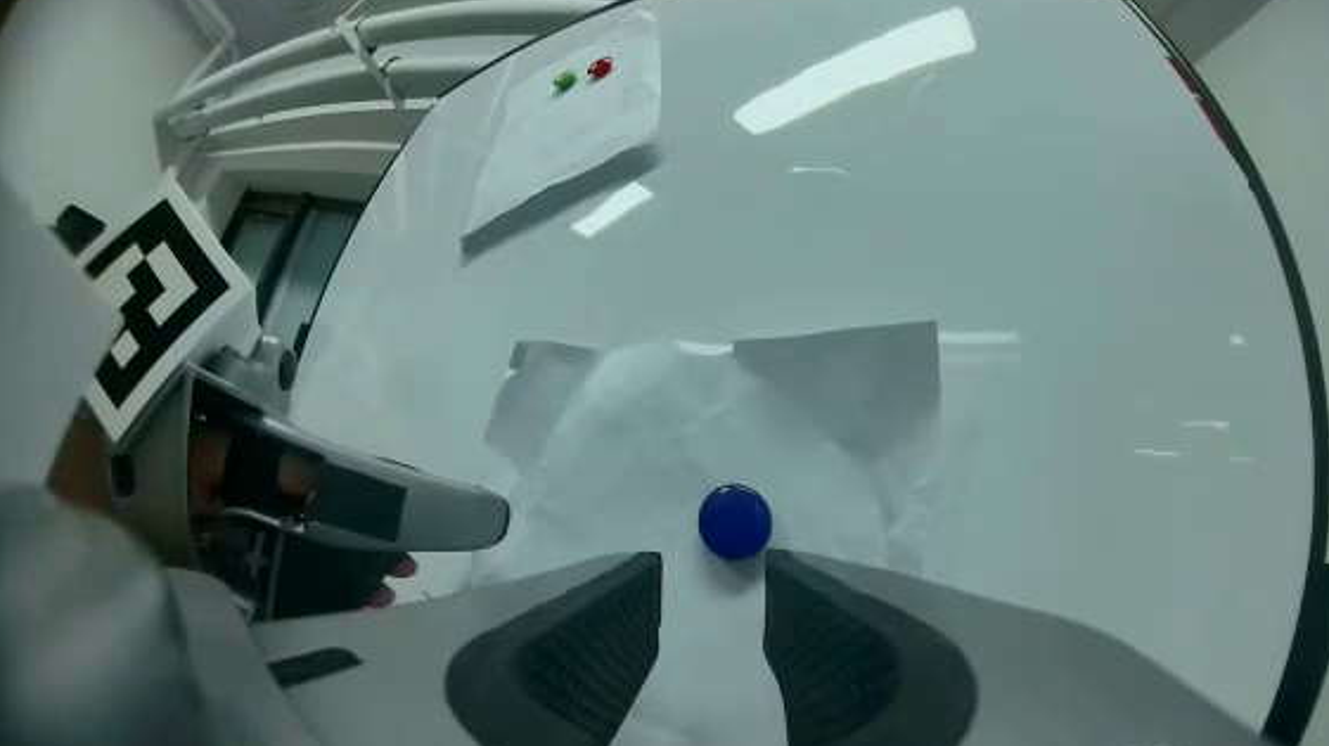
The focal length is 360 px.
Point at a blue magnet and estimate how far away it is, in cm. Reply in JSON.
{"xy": [735, 517], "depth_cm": 13.2}
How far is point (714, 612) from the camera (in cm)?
12.9
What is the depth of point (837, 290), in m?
0.153
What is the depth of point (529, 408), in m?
0.190
